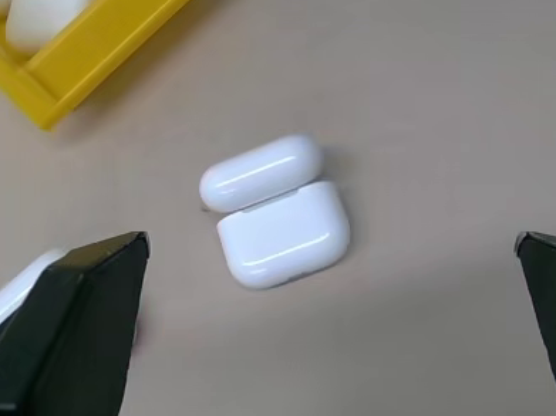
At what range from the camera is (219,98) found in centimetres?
26.0

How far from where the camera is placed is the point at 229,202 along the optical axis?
0.738 feet

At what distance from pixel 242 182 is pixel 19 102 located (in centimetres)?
10.2

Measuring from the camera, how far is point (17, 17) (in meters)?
0.277

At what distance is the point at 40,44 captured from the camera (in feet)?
0.882

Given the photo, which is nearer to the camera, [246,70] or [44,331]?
[44,331]

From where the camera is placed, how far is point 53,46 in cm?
23.7

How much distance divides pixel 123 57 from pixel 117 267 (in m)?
0.184

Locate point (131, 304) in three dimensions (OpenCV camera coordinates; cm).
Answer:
(-2.4, 1.6, 9.0)

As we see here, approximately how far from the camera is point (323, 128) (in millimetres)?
242

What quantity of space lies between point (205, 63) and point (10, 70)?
8.5cm

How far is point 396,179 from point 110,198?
127 millimetres

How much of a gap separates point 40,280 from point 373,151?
179mm

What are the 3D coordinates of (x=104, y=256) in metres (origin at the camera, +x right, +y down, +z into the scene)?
(-0.025, 0.007, 0.081)

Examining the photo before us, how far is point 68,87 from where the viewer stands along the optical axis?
24.1 cm

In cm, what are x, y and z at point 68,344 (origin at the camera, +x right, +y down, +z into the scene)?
(-2.4, 1.6, 6.4)

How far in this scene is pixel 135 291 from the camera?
0.093 metres

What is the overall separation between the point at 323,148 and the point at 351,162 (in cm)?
1.4

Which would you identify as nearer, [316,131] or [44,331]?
[44,331]

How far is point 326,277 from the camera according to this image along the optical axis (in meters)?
0.219

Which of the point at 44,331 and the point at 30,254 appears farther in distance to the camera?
the point at 30,254
